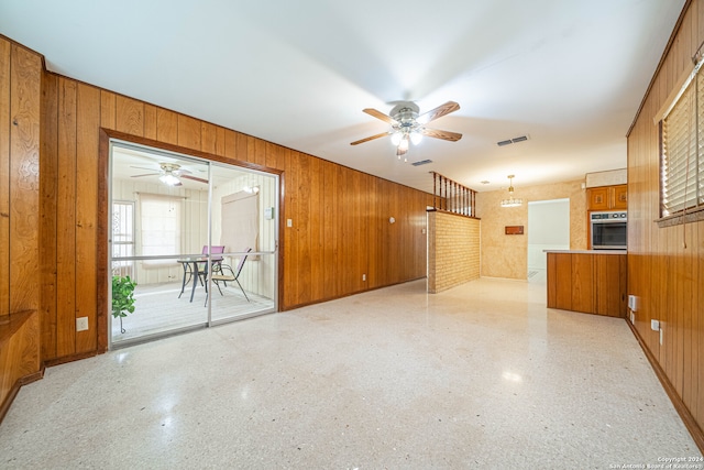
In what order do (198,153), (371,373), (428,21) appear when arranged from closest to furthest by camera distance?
1. (428,21)
2. (371,373)
3. (198,153)

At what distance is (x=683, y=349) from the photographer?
1.64 m

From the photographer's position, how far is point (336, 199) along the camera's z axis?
4.84m

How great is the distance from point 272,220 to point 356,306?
1.93 meters

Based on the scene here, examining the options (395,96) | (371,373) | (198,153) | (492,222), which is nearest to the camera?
(371,373)

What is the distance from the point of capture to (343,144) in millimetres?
3928

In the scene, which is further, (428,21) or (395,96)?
(395,96)

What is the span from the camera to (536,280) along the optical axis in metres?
6.65

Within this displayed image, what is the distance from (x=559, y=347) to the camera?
2.61 metres

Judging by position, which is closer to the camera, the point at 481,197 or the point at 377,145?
the point at 377,145

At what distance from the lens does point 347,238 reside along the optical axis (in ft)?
16.5

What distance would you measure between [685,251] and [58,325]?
4735mm

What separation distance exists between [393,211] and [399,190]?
2.09ft

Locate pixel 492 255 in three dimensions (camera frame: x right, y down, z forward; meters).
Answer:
(3.88, 0.58, 7.30)

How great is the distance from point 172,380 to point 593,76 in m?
4.29

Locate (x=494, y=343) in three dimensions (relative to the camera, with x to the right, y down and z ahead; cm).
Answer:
(146, 112, 271)

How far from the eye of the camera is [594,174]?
541cm

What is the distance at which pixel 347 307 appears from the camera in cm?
426

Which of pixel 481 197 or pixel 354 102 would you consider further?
pixel 481 197

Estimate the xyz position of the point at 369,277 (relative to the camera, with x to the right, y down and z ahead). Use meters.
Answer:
(0.36, 0.90, 5.53)

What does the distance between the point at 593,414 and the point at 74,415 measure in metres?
3.23

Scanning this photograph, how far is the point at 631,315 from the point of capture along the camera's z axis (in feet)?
10.2

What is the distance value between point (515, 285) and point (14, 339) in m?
7.55
